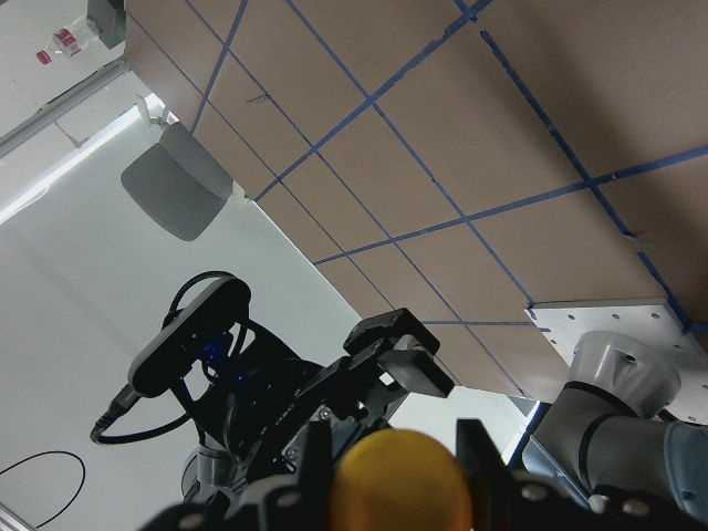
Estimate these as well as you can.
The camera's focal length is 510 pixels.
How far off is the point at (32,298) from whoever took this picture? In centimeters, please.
214.2 cm
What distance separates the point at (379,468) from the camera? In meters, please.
0.127 m
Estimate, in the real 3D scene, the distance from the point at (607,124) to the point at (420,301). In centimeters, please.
69.2 cm
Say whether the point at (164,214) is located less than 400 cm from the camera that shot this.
yes
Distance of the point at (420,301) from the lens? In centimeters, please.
117.7 cm
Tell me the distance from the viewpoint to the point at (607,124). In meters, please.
0.538 m
